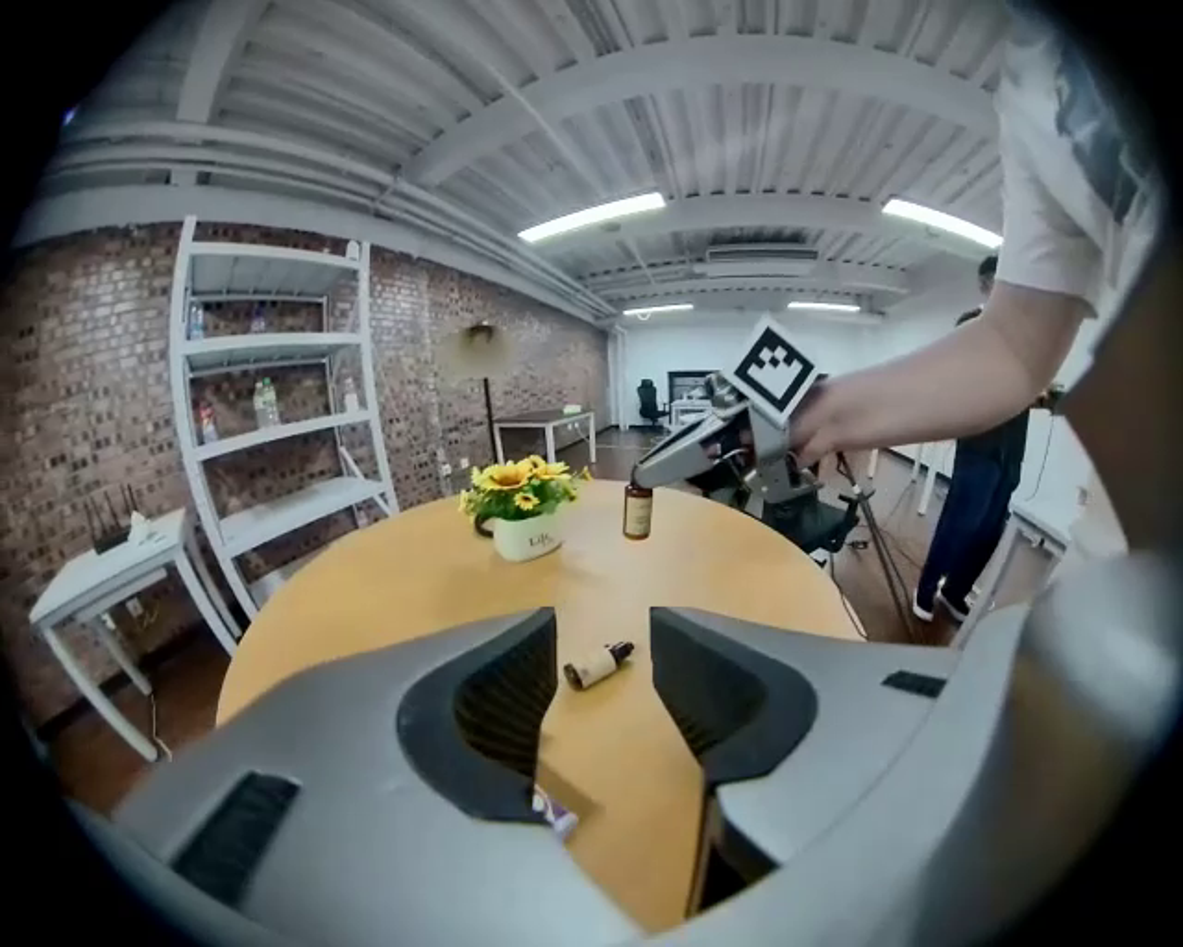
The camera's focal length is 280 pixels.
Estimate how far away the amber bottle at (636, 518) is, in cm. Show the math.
Real span ≈ 5.3 cm
Edges: (635, 539), (639, 487)
Span in pixels = √((639 - 635)² + (539 - 487)²) = 52 px
Distance = focal length × real span / span in pixels = 280 × 5.3 / 52 = 28.5 cm
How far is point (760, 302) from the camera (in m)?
4.267
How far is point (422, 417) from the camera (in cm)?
223.4
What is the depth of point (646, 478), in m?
0.262
